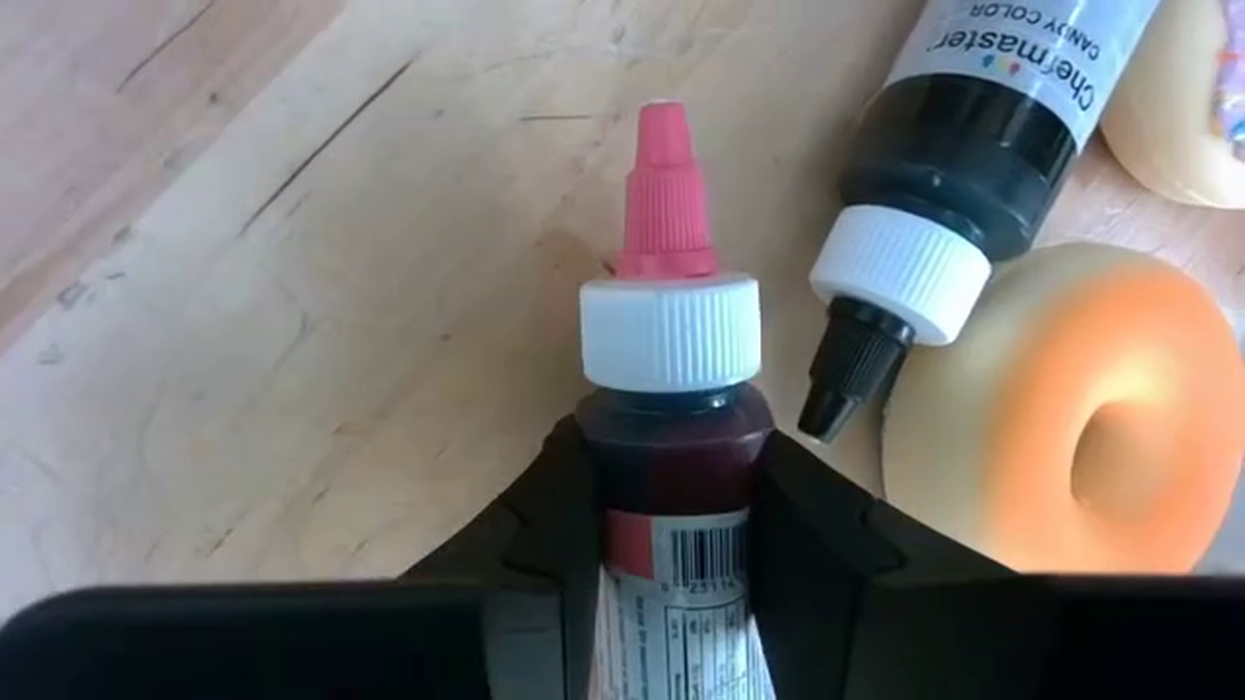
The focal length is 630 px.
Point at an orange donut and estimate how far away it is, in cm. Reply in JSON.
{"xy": [1065, 428], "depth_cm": 11.4}
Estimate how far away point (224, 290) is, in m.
0.10
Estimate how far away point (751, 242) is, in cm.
12.1
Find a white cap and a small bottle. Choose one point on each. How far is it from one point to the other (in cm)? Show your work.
White cap: pixel (897, 261), depth ~ 10.2 cm
Small bottle: pixel (983, 115), depth ~ 9.8 cm
Offset in the image plane ~ 2.6 cm
Depth offset = 10.2 - 9.8 = 0.4 cm
Total distance = sqrt(offset in the image plane**2 + depth offset**2) = sqrt(2.6**2 + 0.4**2) = 2.6 cm
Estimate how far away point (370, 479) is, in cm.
10.6
